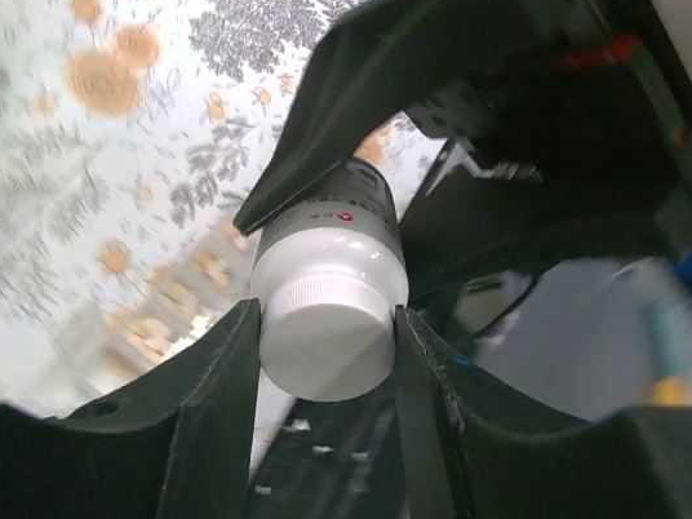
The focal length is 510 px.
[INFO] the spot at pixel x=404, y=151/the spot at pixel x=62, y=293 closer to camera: The spot at pixel x=62, y=293
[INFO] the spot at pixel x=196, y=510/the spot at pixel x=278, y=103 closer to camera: The spot at pixel x=196, y=510
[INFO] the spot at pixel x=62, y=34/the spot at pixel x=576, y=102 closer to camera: The spot at pixel x=576, y=102
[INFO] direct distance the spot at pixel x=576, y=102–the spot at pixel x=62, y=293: 273 millimetres
